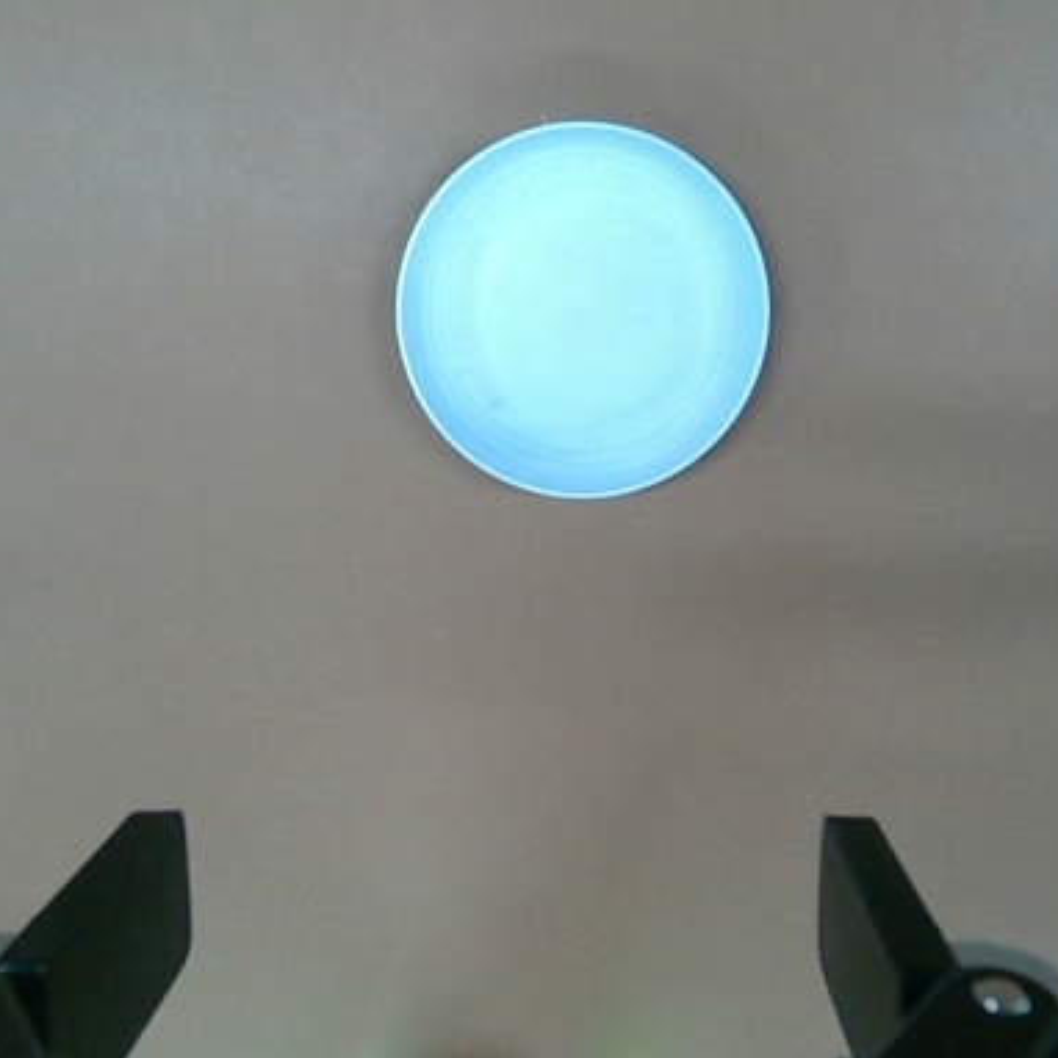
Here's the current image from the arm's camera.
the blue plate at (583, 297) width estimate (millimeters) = 199
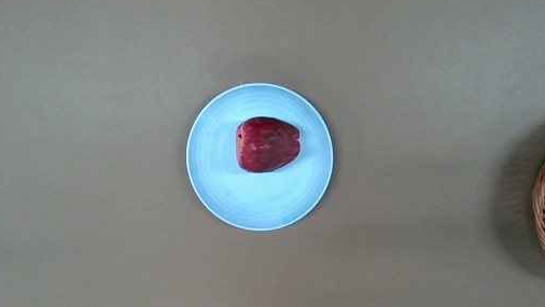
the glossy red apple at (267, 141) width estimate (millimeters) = 82
